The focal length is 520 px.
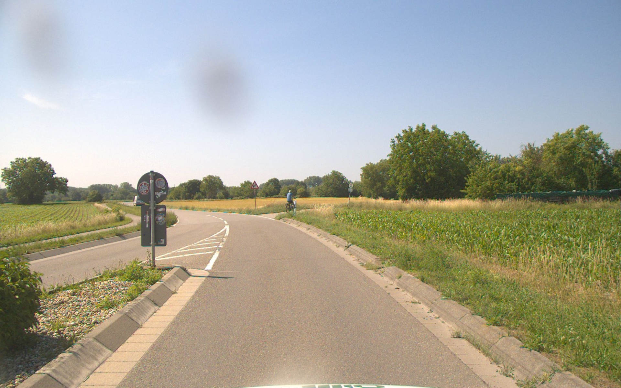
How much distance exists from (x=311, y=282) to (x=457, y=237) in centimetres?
855

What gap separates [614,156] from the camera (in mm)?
65393

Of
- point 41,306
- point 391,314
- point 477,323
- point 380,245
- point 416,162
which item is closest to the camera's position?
point 41,306

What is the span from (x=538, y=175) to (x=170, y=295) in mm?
66357

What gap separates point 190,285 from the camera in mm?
8707

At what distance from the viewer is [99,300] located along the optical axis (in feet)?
23.5

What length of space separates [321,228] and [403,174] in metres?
50.4

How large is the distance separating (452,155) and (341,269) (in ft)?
214

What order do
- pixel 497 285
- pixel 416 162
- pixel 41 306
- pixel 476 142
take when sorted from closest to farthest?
1. pixel 41 306
2. pixel 497 285
3. pixel 416 162
4. pixel 476 142

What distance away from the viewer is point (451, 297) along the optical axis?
6.96 metres

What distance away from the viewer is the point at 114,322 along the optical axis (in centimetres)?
566

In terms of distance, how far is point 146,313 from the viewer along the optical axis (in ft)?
21.1

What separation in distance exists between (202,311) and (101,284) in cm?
223

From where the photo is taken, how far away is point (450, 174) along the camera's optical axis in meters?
67.9

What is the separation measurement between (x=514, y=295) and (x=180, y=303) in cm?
460

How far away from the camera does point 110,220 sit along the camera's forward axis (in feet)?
130

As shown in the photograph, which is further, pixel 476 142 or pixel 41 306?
pixel 476 142

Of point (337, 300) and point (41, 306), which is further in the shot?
point (337, 300)

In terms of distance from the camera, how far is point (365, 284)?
8835 millimetres

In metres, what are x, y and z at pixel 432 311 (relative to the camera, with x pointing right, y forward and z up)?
(1.55, 6.91, -1.52)

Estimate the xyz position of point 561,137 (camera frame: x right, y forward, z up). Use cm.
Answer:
(3263, 6946, 673)

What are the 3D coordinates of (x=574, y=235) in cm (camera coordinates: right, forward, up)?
(852, 1715, -141)
